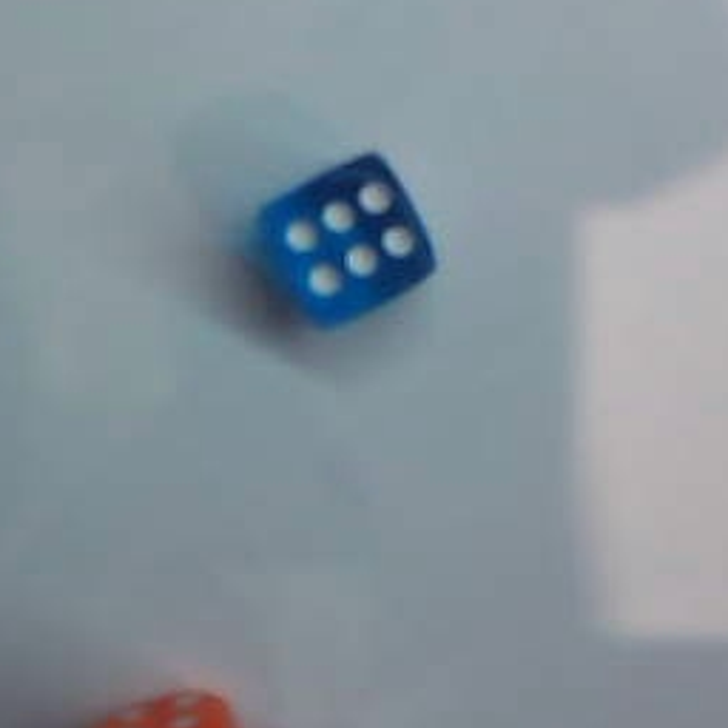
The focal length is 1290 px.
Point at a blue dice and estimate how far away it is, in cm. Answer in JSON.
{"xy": [342, 240], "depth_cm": 10.4}
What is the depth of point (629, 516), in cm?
11.4
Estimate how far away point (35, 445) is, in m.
0.12
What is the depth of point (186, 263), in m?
0.12
